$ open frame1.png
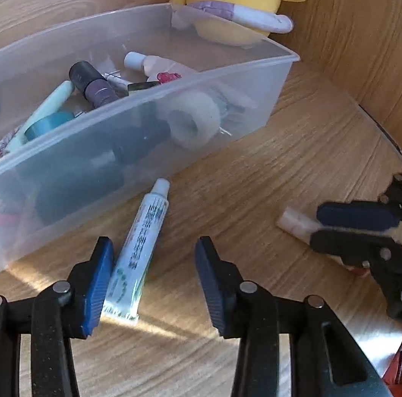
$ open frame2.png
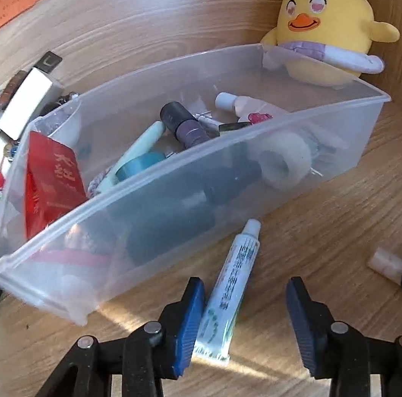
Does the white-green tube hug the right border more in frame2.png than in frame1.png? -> Yes
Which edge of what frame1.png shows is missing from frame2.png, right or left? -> Right
